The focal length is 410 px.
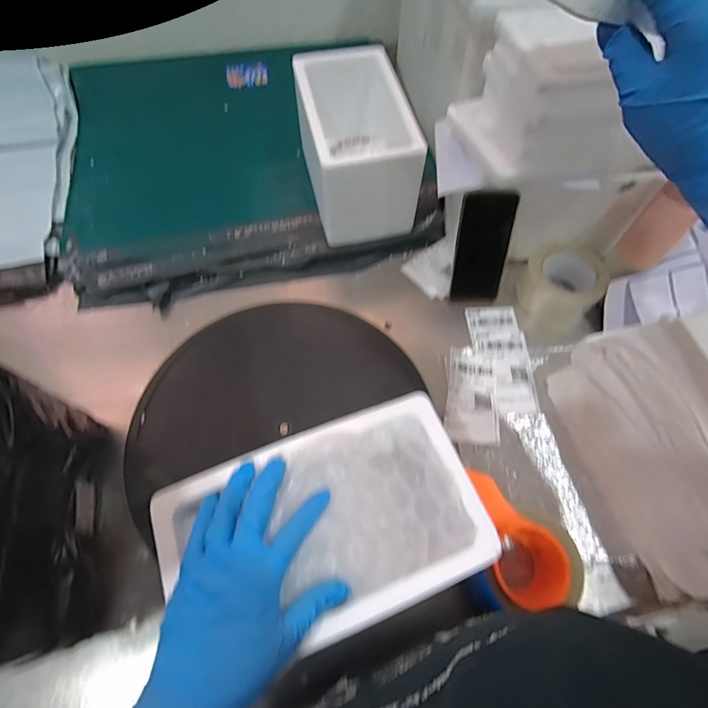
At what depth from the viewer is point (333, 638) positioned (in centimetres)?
30.0

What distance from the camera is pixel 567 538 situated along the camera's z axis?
0.429m

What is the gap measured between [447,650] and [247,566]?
143 millimetres

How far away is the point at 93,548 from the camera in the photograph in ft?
1.530

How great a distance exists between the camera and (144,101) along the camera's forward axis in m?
0.829

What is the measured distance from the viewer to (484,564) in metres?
0.321

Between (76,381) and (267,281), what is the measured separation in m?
0.306

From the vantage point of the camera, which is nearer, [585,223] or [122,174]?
[585,223]

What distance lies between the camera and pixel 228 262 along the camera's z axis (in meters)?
0.645

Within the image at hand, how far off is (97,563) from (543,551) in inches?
19.65

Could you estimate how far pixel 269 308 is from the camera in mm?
629

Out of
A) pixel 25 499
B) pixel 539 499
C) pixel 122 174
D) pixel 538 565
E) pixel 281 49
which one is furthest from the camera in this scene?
pixel 281 49

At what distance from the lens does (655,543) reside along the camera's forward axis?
45.5 centimetres

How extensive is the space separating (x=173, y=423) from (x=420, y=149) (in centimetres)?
48.8

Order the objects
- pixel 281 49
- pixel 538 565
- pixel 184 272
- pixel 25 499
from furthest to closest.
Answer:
pixel 281 49 > pixel 184 272 > pixel 538 565 > pixel 25 499

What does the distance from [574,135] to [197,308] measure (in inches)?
22.74

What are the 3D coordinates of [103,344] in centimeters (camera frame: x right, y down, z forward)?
(-37.0, -1.4, 60.3)

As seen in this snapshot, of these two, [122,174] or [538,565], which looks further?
[122,174]

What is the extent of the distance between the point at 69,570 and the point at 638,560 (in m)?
0.628

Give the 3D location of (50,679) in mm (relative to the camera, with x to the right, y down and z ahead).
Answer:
(-307, 328, 412)

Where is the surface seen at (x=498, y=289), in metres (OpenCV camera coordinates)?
(0.220, -0.099, 0.620)

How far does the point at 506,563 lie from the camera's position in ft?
1.527

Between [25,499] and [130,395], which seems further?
[130,395]
